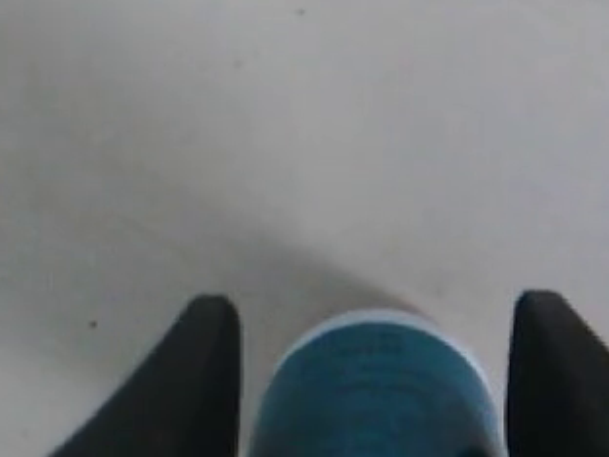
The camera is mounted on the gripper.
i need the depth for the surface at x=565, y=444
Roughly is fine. 0.09 m
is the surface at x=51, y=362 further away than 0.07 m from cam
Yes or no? Yes
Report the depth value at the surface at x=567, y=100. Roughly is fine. 0.14 m
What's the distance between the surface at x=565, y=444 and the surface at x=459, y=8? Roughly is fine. 0.07 m
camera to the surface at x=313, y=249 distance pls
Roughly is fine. 0.15 m
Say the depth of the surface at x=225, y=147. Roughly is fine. 0.15 m
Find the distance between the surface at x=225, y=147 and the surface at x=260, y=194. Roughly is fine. 0.01 m
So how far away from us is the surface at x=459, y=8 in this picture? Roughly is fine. 0.14 m
